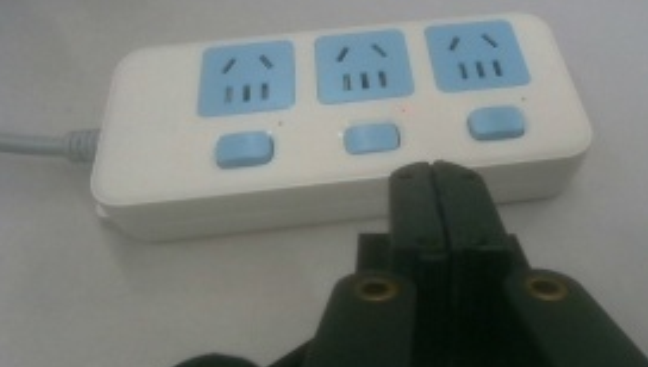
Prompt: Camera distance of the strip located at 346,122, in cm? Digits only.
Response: 17.5

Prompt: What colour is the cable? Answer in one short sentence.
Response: The cable is grey.

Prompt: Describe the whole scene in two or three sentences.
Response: A white power strip with three blue socket panels and three blue switches lies on a plain, pale surface, with its cable running off to the left. The dark jaws of a gripper reach in from the bottom of the photo, with their tips close together in front of the strip. Nothing is plugged into the sockets.

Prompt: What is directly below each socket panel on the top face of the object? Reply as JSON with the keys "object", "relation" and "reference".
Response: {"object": "rocker switch", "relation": "below", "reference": "socket panel"}

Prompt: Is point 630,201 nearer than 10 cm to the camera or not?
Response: no

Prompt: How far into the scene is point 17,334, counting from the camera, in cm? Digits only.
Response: 18.3

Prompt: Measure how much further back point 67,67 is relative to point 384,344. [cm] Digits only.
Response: 18.6

